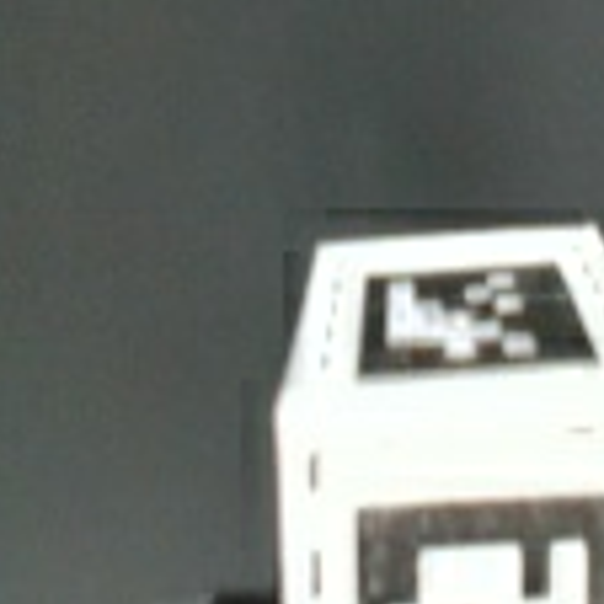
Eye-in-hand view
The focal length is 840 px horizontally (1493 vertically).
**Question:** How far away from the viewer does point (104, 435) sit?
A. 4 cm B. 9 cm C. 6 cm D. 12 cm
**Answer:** D

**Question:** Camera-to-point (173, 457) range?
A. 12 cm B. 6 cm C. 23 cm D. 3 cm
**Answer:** A

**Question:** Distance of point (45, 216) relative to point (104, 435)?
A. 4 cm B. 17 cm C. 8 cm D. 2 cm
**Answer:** D

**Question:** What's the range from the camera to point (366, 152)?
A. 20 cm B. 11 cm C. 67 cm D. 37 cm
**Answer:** B

